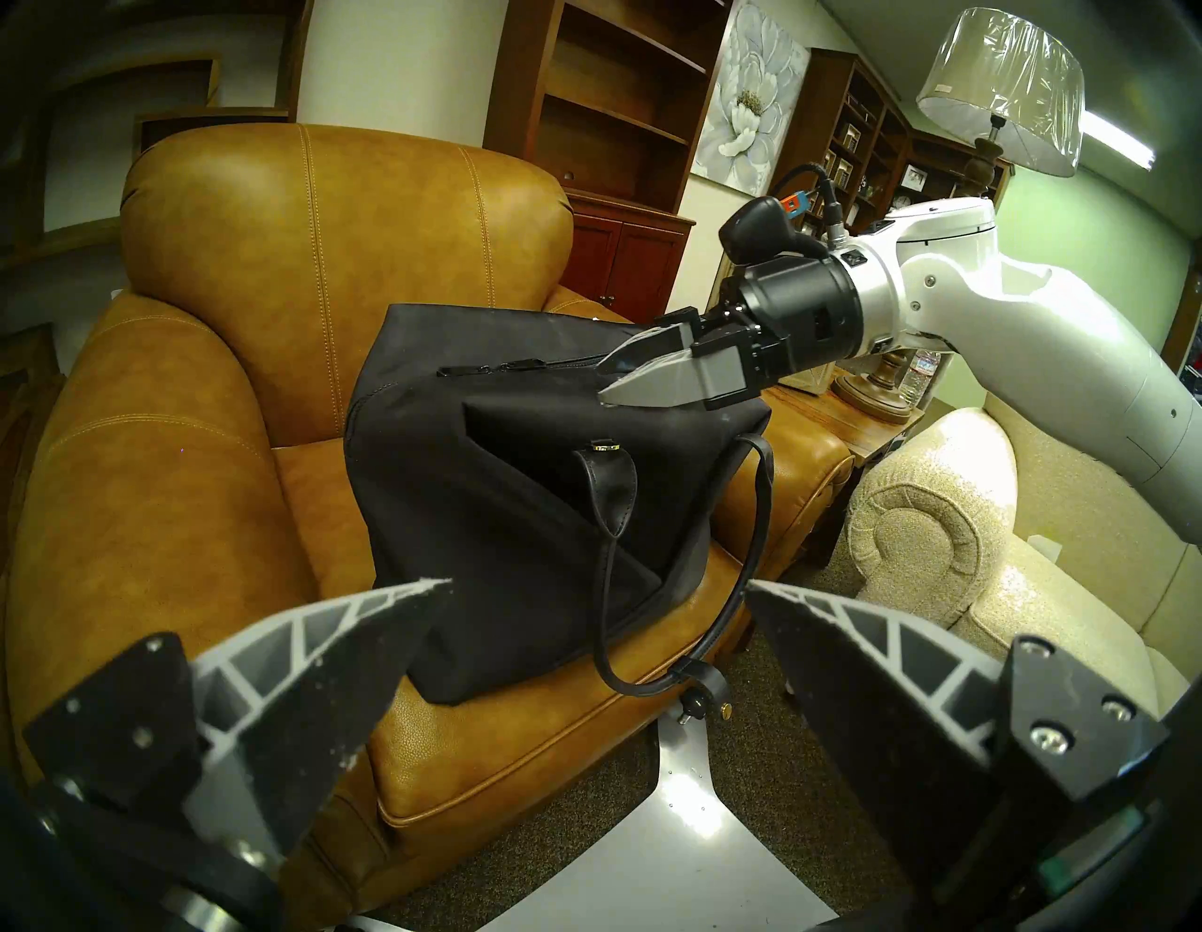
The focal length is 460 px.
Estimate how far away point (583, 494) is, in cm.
31.9
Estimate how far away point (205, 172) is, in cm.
51.2
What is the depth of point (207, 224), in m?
0.528
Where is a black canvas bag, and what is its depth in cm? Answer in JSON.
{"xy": [469, 451], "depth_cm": 28.0}
